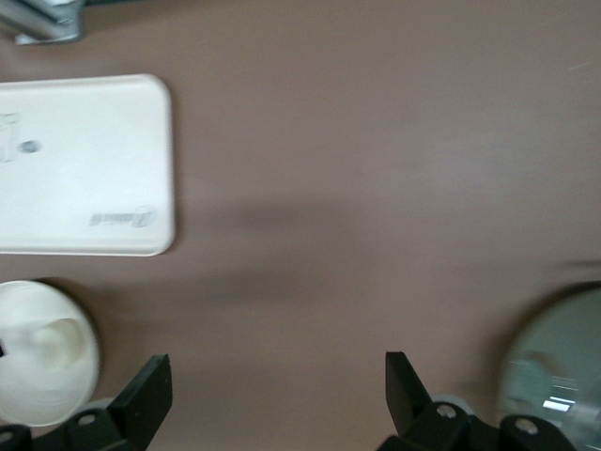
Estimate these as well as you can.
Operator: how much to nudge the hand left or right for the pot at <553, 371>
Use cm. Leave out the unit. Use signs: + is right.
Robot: +24.6
